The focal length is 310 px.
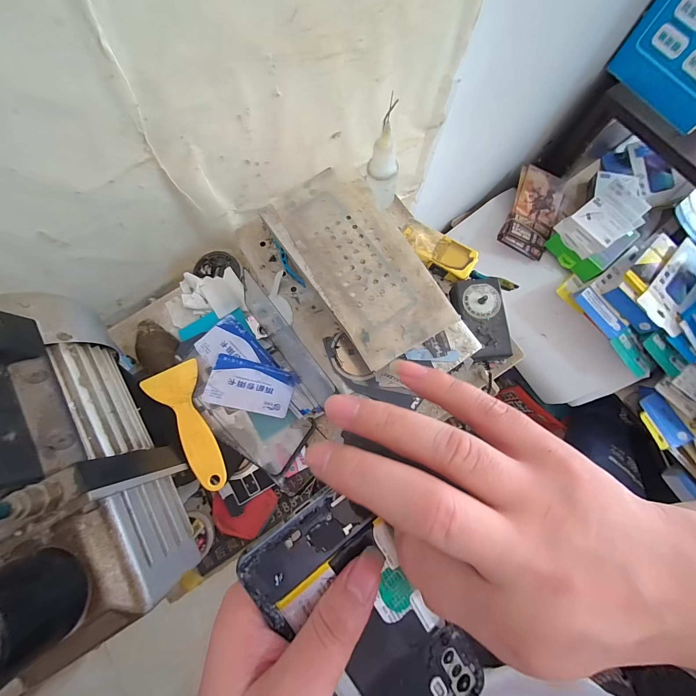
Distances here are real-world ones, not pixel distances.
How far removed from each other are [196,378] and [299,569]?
0.800 ft

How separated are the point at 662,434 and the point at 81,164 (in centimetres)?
111.0

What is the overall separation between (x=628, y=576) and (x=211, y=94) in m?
0.432

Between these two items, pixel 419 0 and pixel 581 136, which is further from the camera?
pixel 581 136

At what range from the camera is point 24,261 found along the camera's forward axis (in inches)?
12.38

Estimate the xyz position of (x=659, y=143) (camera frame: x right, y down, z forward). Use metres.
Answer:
(0.638, -0.418, 0.630)

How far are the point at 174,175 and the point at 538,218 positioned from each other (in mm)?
835

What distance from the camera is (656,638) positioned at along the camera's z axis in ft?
0.365

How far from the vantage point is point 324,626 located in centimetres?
13.3

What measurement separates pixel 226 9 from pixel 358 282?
240mm

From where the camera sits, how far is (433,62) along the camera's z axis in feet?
1.305

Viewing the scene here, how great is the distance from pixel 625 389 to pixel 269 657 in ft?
3.149

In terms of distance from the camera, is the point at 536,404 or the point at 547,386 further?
the point at 536,404

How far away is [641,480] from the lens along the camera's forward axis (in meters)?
0.872

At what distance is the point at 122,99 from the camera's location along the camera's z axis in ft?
0.842

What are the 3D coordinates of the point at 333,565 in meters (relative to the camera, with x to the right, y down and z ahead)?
(-0.007, 0.105, 0.149)

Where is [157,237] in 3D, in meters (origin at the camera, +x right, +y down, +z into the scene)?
(-0.239, -0.138, 0.385)

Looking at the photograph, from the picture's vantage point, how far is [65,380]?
0.246m

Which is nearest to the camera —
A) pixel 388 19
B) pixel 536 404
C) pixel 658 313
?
pixel 388 19

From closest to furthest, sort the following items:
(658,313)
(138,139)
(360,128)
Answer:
(138,139) < (360,128) < (658,313)

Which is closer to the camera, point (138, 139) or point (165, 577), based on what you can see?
point (165, 577)

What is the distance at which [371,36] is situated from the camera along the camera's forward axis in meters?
0.325

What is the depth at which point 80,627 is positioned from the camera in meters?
0.184
